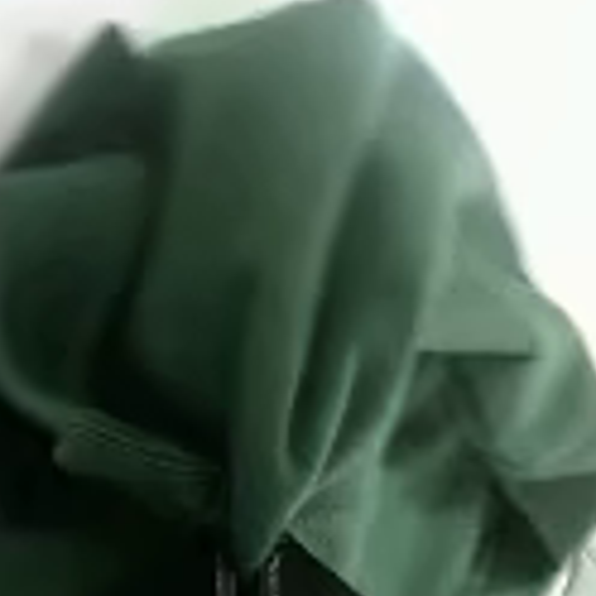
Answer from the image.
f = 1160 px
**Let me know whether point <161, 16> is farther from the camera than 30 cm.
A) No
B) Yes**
A

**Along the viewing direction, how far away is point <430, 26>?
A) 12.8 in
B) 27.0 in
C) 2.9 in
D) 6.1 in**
A

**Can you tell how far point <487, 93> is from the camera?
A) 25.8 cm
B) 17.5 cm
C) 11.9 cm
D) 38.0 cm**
D

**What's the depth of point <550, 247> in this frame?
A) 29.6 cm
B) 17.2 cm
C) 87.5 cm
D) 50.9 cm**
D

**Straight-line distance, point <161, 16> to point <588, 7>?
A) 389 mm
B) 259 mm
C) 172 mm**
B

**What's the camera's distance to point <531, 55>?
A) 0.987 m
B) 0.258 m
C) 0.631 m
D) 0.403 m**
D

